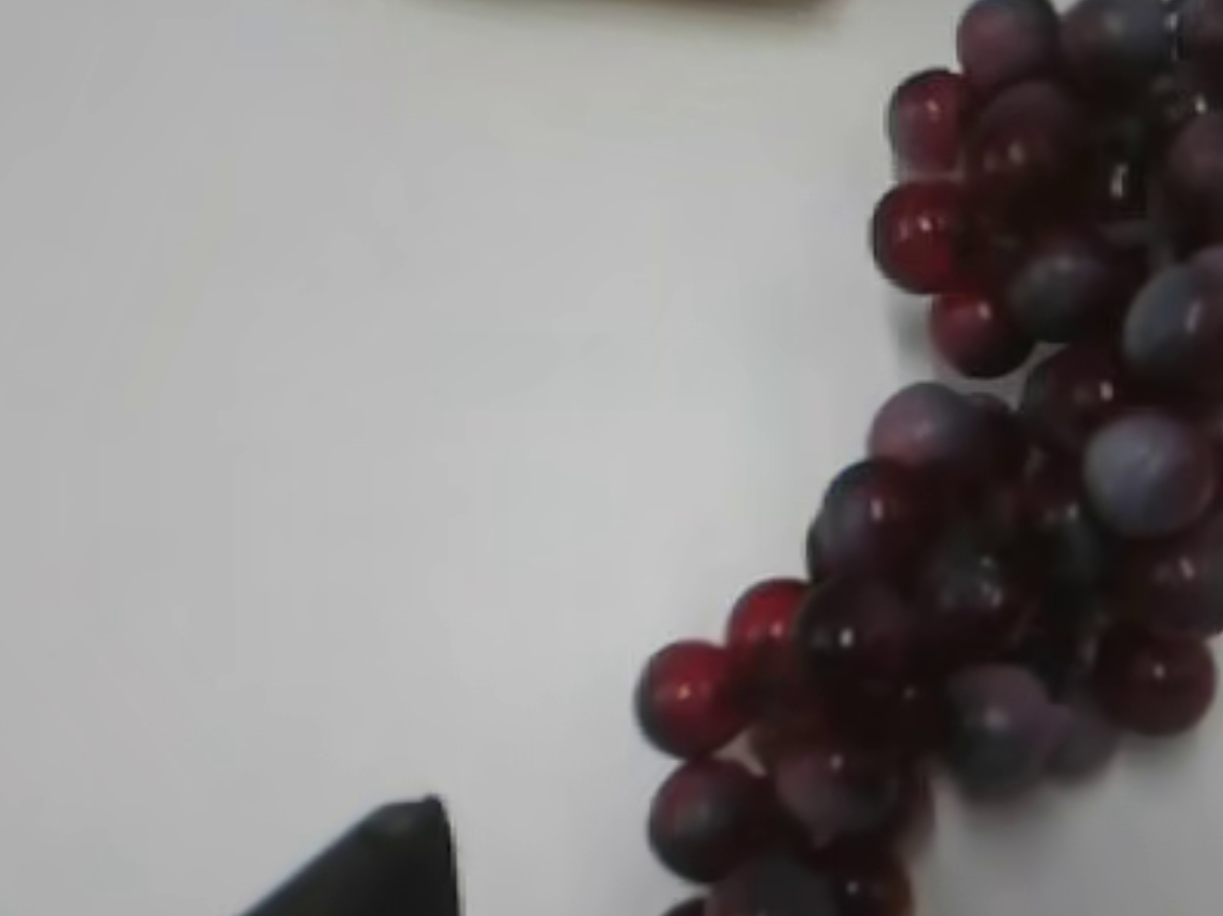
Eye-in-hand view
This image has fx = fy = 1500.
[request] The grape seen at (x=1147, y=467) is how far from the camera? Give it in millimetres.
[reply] The camera is 237 mm from the grape seen at (x=1147, y=467).
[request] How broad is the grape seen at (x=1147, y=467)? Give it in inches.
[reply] About 0.8 in across.
